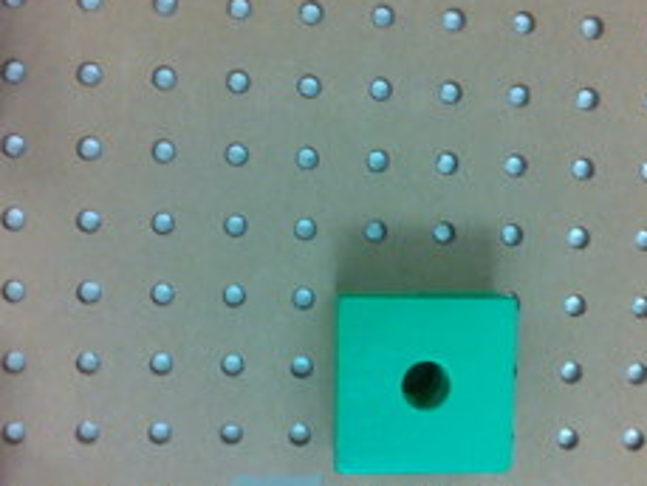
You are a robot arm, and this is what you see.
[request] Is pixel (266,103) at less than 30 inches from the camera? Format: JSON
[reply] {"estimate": true}
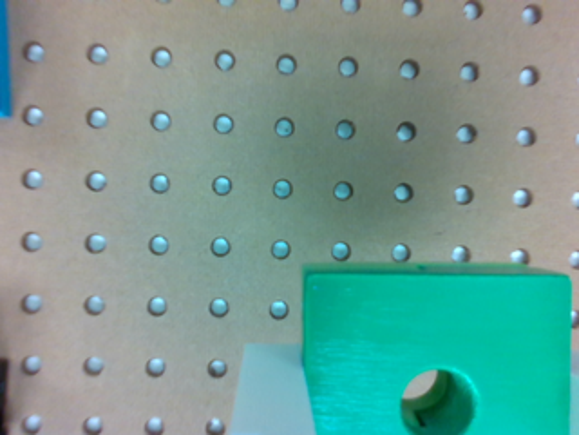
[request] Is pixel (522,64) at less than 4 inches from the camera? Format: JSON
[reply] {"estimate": false}
